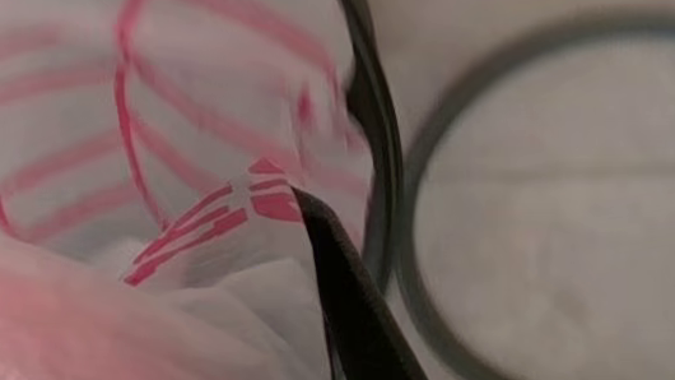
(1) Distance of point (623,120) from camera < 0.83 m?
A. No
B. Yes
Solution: B.
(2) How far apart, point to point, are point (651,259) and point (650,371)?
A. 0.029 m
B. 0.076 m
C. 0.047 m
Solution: B.
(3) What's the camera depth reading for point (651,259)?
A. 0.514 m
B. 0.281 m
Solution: A.
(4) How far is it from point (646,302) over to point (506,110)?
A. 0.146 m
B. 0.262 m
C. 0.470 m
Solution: A.
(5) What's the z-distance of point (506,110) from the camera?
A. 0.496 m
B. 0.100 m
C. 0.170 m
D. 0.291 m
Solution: A.
